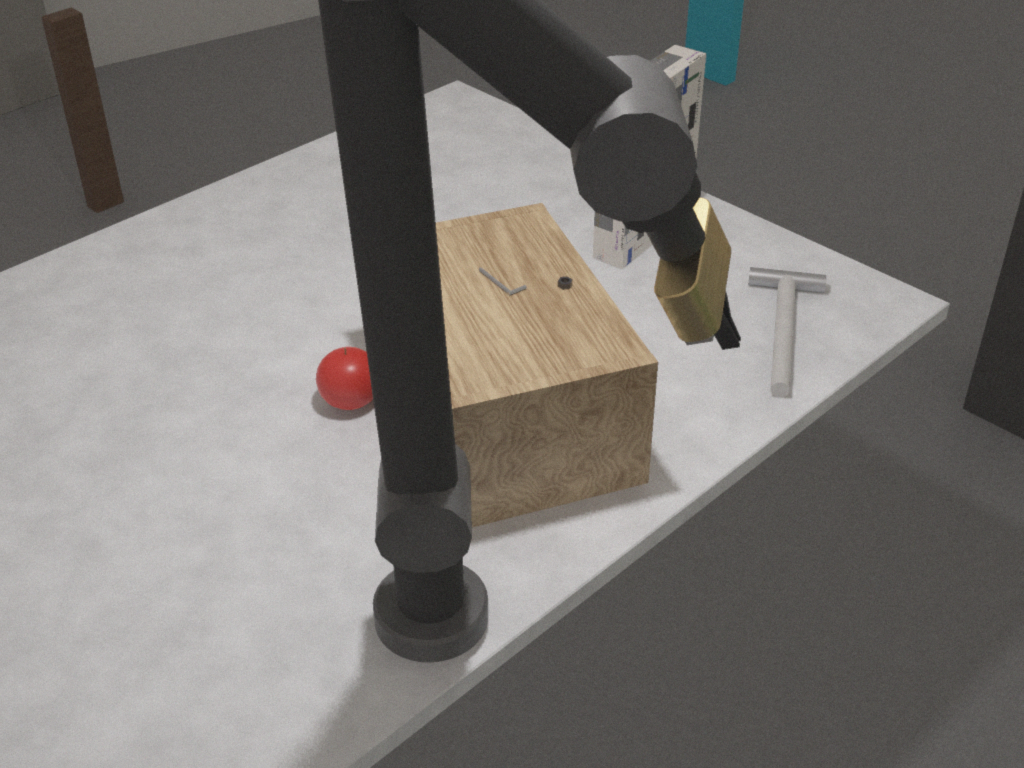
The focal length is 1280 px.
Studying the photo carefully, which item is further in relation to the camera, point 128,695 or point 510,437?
point 510,437

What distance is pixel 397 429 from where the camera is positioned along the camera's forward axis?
117.1 cm

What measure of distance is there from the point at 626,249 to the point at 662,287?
0.853m

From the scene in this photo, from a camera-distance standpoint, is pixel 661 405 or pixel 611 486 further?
pixel 661 405

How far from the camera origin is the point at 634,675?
2.317m

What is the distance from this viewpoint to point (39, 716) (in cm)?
128.7

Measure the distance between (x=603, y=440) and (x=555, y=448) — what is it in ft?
0.197

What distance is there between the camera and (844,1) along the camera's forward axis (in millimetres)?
4775

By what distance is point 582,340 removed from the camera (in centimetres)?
146.9

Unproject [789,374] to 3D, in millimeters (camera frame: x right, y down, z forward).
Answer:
(366, -13, 1685)

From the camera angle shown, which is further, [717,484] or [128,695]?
[717,484]

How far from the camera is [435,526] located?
4.019 ft

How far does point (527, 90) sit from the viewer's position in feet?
3.125

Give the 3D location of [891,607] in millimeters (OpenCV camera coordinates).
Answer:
(725, 427, 2440)

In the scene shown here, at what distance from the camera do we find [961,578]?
249.8 cm

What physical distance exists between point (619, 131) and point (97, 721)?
79.6cm

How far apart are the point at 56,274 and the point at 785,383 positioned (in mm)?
1083

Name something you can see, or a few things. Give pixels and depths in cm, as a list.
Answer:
- hex key (501, 285): 155.0 cm
